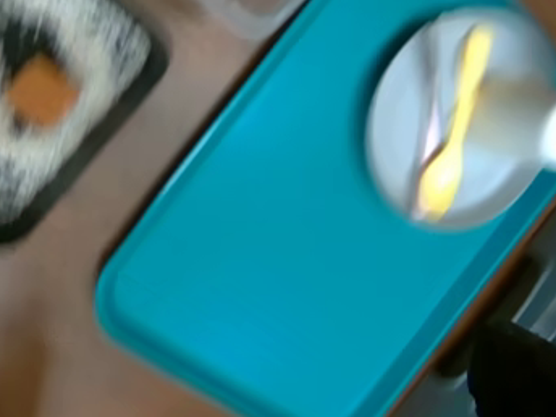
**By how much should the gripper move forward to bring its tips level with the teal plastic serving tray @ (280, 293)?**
280 millimetres forward.

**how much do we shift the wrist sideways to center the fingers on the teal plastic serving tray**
Maybe 49 millimetres right.

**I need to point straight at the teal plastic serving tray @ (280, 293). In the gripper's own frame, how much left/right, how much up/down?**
It's 49 millimetres right and 236 millimetres down.

